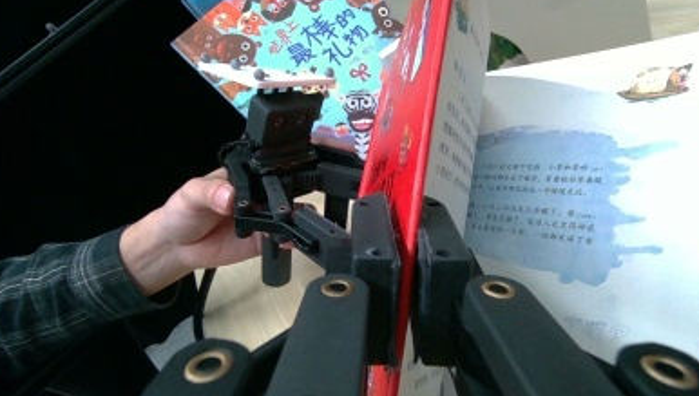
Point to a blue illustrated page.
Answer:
[562,203]

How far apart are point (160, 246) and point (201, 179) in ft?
0.30

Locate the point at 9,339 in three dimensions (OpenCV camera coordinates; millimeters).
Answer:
(-300, 125, 353)

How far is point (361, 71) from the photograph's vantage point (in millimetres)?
438

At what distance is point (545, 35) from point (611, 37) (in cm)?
6.5

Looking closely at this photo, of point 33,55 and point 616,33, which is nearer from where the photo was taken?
point 616,33

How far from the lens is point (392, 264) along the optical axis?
7.5 centimetres

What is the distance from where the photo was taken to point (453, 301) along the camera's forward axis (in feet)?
0.24

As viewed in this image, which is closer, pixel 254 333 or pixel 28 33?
pixel 254 333

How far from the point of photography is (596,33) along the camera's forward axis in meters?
0.30

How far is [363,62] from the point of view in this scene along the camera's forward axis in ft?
1.43

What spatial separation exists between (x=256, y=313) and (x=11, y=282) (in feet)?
0.71

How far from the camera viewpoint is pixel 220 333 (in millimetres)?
385

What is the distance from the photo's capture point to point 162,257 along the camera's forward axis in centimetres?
34.4

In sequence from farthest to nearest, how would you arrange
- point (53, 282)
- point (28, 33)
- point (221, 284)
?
point (28, 33) > point (221, 284) > point (53, 282)

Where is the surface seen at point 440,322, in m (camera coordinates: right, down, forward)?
(0.017, 0.024, 0.075)

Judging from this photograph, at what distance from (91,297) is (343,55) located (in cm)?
34.0

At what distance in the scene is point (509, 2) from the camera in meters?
0.28
